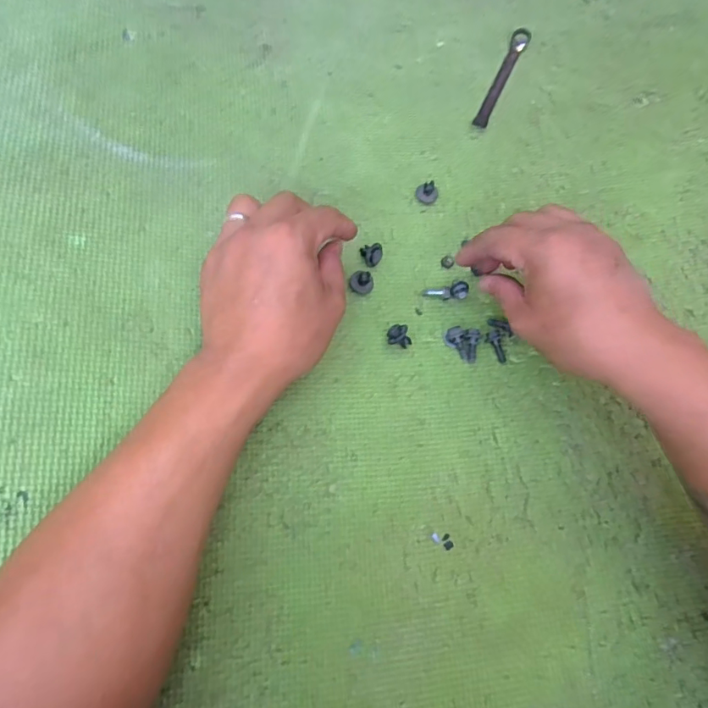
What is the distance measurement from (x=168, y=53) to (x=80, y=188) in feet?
0.534

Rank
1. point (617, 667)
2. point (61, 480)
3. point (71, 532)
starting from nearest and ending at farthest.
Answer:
point (71, 532) → point (61, 480) → point (617, 667)

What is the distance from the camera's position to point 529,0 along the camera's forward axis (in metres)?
0.570

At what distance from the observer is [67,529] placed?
24.7cm

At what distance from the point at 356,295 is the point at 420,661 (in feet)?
0.864

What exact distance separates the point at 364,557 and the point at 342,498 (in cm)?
4.2

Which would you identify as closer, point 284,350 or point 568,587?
point 284,350

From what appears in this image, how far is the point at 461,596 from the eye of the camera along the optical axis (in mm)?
349

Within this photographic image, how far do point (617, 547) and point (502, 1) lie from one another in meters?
0.570

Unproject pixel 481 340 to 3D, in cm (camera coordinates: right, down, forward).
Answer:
(10.3, -1.1, 41.2)

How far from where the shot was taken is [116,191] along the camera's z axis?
14.66 inches

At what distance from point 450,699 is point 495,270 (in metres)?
0.298

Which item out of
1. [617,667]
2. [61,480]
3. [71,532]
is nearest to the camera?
[71,532]

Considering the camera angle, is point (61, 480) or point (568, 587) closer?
point (61, 480)

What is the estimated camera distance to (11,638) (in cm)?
21.5

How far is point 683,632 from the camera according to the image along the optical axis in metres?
0.351

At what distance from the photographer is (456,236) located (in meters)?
0.449

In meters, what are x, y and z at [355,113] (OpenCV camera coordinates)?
(0.001, -0.225, 0.476)

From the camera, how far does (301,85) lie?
473mm

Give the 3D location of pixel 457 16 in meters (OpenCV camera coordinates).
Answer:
(0.112, -0.364, 0.549)

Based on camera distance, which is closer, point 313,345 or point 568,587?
point 313,345

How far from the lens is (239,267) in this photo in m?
0.314

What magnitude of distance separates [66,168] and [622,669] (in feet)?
1.695
